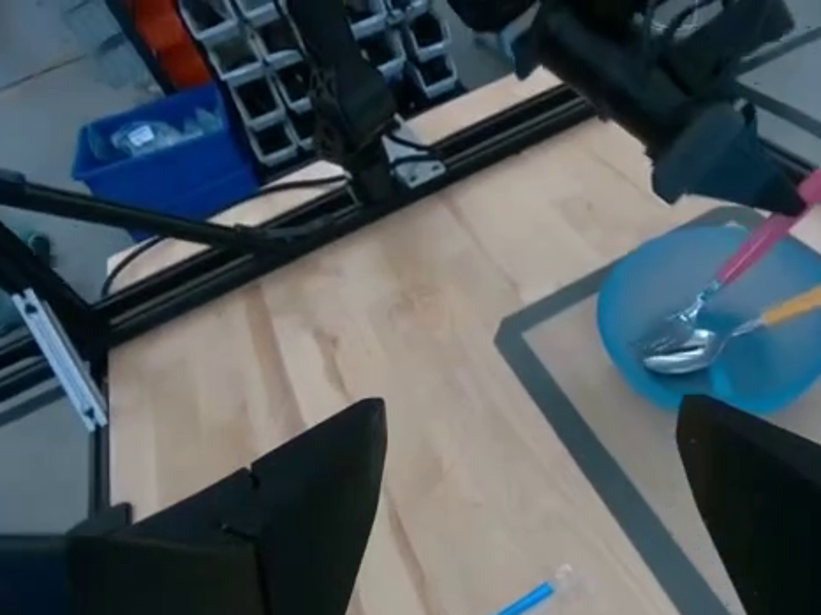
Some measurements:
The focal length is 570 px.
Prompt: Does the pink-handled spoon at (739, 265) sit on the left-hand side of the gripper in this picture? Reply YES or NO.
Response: NO.

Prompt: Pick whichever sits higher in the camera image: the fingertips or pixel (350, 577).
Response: The fingertips are higher in the camera image.

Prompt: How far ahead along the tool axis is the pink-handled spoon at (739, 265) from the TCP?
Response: 32.3 cm more.

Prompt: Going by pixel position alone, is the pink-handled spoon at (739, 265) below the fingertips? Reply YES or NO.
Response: NO.

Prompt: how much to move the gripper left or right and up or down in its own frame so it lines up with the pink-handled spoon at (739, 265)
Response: Shift 18.9 cm to the right and 5.6 cm down.

